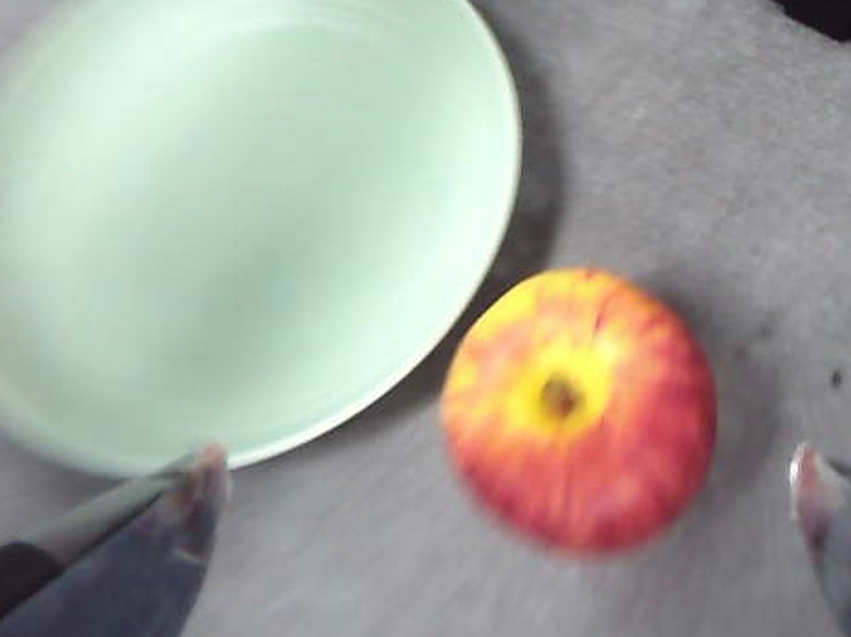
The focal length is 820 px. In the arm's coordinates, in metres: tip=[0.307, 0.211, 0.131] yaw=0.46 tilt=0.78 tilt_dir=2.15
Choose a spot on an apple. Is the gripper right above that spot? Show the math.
Apple: pixel (577, 409)
Where the gripper would land: (543, 525)
Offset right in the image ≈ 0.009 m
Offset up in the image ≈ 0.027 m
Image right, in the arm's axes = (cos(yaw), sin(yaw)) = (cos(0.46), sin(0.46)) = (0.896, 0.444)
Image up, in the arm's axes = (-sin(yaw), cos(yaw)) = (-0.444, 0.896)
Move = offset right * image right + offset up * image up = 0.009 * (0.896, 0.444) + 0.027 * (-0.444, 0.896) = (-0.004, 0.028) m
Target = tip + move = (0.307, 0.211) + (-0.004, 0.028) = (0.303, 0.239) m
Length of the move = sqrt((-0.004)^2 + 0.028^2) = 0.028 m
Lined up (within 0.02 m)? 0.028 >= 0.02, so no
